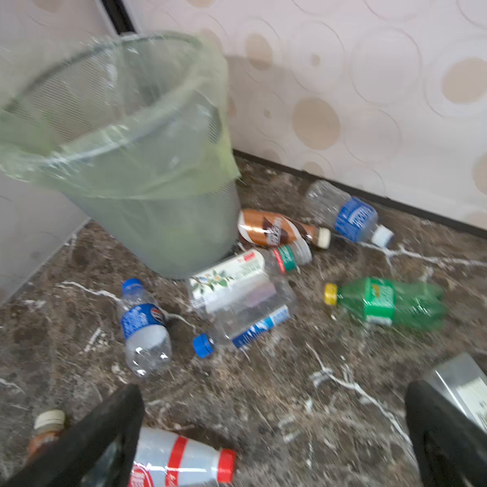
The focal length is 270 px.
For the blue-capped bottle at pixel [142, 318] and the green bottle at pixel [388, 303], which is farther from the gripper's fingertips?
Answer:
the blue-capped bottle
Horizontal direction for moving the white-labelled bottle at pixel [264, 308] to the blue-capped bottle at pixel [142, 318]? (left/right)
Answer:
left
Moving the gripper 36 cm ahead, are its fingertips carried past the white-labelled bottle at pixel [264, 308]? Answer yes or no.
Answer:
yes
